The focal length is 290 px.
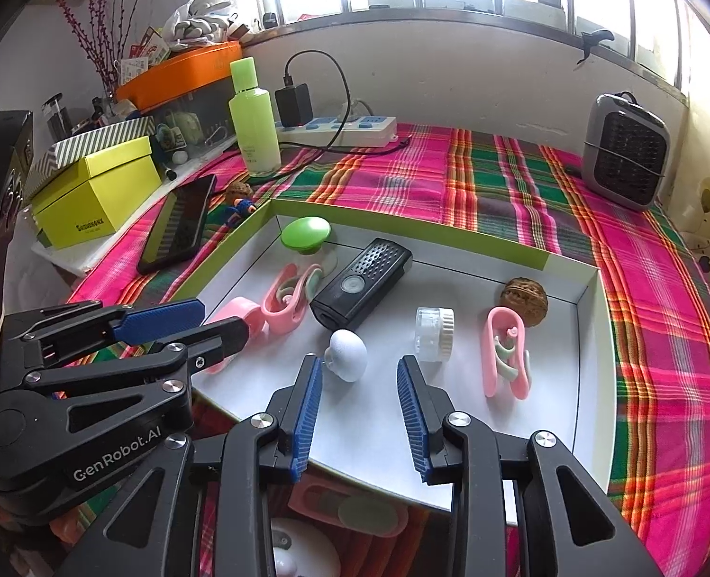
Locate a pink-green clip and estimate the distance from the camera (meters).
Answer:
(350, 502), 0.090 meters

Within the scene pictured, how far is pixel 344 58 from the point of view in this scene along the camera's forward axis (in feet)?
1.420

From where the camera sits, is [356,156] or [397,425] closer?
[397,425]

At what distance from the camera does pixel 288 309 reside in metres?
0.162

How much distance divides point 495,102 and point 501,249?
1.407 ft

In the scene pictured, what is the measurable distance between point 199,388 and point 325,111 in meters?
0.565

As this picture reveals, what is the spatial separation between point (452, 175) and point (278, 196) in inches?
7.42

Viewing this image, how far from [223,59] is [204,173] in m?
0.247

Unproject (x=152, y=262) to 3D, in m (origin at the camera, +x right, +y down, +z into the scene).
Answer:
(-0.196, -0.025, 0.233)

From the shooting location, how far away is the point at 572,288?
0.503ft

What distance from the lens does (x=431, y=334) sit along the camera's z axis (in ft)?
0.440

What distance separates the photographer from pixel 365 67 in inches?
17.16

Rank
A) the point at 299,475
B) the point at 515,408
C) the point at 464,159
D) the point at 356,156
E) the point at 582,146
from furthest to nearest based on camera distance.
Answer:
the point at 582,146 > the point at 356,156 > the point at 464,159 > the point at 515,408 > the point at 299,475

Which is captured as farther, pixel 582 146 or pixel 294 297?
pixel 582 146

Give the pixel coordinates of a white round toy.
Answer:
(302,562)

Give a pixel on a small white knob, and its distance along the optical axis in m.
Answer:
(347, 348), 0.135 m

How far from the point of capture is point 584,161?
0.252m

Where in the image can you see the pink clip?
[238, 313]

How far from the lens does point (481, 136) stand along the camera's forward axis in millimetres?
380

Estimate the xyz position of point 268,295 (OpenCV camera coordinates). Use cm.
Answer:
(-5.2, 0.4, 17.1)

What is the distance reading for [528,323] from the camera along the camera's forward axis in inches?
5.77
